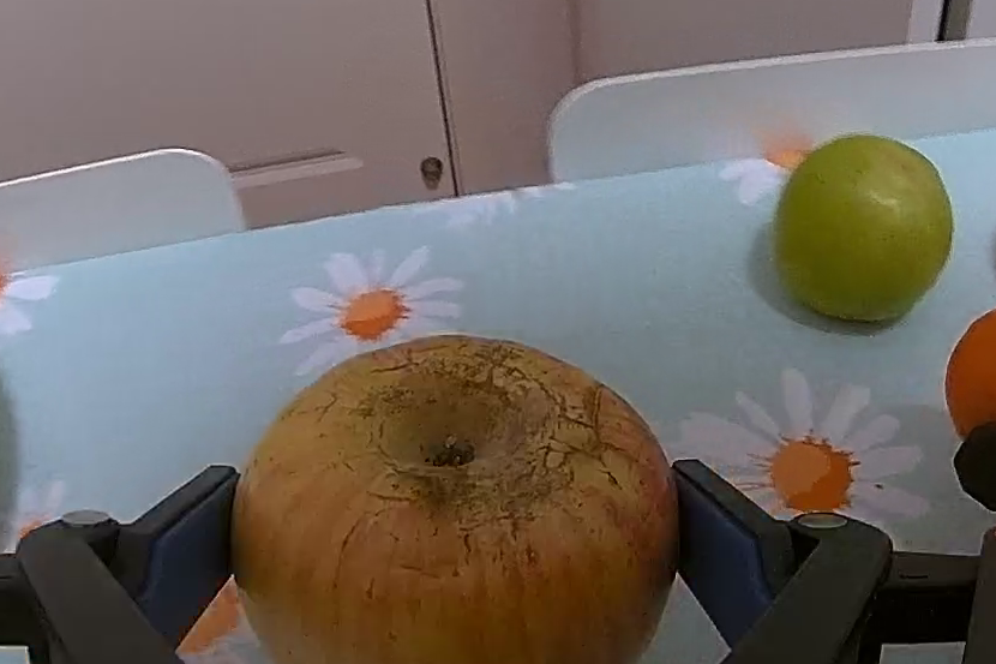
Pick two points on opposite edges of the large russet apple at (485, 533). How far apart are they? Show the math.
Physical size ≈ 6.4 cm
Edges: (232, 533), (678, 533)
Apparent size = 678 - 232 = 446 px
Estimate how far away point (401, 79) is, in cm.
122.5
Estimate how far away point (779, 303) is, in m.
0.246
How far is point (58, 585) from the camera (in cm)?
8.3
